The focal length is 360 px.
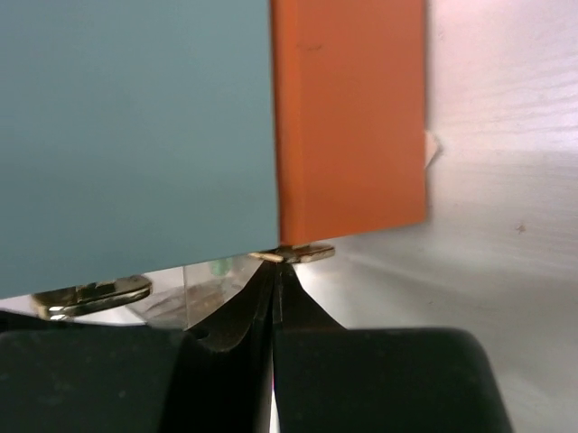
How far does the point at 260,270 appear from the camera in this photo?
0.417ft

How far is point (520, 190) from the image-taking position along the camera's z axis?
4.60 inches

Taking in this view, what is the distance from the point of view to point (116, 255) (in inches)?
2.51

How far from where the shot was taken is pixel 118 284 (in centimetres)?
9.3

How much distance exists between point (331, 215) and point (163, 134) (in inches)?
1.95

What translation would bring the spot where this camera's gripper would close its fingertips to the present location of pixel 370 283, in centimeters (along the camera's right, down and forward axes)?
(4.2, 1.1, 1.7)

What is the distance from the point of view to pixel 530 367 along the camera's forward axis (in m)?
0.119

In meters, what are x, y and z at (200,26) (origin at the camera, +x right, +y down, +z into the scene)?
(-0.019, -0.039, 0.072)

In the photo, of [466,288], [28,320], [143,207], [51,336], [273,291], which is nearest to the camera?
[51,336]

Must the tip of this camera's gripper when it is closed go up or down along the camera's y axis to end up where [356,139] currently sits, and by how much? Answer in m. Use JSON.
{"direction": "up", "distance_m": 0.043}

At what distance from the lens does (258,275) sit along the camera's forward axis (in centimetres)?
12.1

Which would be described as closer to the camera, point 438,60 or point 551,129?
point 551,129

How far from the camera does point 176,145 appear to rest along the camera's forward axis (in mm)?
70

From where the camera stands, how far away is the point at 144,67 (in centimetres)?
6.6

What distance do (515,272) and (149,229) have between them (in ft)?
0.384

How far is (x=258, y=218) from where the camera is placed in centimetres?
8.5

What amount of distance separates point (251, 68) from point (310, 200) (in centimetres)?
3.5

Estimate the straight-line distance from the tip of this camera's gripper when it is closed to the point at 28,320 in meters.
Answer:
0.189

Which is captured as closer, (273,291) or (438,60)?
(273,291)

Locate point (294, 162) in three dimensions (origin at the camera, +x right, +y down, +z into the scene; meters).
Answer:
(0.001, -0.014, 0.089)

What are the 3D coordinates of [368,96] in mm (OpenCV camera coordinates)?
(24, -37, 108)

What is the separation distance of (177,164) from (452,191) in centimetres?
10.5

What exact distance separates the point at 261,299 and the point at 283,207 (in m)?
0.026

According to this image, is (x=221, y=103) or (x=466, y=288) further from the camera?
(x=466, y=288)

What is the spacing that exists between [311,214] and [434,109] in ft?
0.252

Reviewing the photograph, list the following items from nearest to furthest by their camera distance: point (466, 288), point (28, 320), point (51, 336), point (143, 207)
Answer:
point (51, 336)
point (143, 207)
point (466, 288)
point (28, 320)

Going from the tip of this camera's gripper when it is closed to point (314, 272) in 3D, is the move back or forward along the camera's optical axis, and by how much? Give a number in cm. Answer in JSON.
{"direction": "forward", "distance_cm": 4.5}
